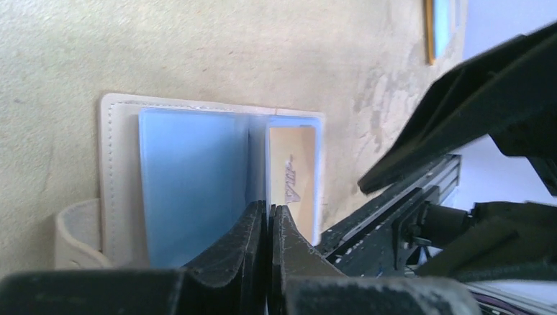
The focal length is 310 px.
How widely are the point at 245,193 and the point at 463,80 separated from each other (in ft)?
0.415

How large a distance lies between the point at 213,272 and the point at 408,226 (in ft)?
1.345

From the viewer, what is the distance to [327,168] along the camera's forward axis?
0.256 meters

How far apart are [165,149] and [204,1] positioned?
74 mm

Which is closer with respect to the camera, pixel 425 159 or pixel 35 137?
pixel 35 137

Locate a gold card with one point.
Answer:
(291, 177)

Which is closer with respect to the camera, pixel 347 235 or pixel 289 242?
pixel 289 242

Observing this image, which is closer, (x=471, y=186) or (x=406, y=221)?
(x=406, y=221)

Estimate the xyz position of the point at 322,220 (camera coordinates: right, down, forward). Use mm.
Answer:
(38, 54, 263)

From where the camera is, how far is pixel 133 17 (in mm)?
126

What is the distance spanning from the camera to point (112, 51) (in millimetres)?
122

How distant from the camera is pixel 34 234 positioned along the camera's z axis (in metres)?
0.110

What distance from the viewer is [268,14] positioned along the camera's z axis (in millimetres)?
183

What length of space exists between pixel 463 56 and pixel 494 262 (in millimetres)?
612

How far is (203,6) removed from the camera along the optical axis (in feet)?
0.489

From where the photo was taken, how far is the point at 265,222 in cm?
12.3

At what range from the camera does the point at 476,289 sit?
666 mm

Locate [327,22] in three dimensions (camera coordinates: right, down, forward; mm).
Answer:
(37, -101, 230)
